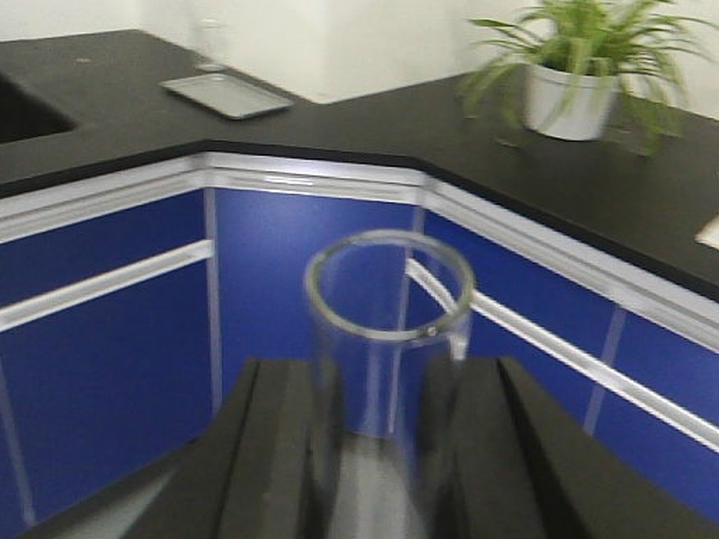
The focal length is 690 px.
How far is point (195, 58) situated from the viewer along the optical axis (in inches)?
61.68

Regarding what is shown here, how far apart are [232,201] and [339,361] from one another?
1168 millimetres

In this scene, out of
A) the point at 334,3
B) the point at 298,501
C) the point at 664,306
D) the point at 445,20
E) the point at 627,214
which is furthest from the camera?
the point at 445,20

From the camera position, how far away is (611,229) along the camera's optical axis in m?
0.985

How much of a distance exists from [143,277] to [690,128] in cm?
111.6

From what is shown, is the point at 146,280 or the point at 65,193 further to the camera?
the point at 146,280

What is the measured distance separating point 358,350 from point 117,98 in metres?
1.314

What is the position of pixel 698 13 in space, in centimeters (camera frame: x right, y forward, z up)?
(72.3, 144.5, 54.8)

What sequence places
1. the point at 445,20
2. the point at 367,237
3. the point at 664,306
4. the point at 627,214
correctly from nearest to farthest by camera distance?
1. the point at 367,237
2. the point at 664,306
3. the point at 627,214
4. the point at 445,20

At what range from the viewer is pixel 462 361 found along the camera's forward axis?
105mm

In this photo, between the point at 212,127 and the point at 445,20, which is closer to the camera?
the point at 212,127

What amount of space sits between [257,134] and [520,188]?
458mm

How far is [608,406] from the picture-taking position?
3.555 feet

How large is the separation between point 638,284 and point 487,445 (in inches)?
37.30

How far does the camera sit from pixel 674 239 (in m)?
0.974

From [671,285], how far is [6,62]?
4.327ft

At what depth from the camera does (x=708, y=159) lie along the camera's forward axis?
4.152 feet

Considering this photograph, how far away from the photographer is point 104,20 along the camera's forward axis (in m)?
1.693

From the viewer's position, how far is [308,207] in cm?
124.1

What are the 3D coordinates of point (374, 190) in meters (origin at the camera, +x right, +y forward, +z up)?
(0.026, 1.221, 0.141)

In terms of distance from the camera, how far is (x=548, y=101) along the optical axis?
126.7cm

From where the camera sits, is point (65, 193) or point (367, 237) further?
point (65, 193)

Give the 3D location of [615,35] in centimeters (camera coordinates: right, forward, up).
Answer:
(45.4, 120.2, 41.5)
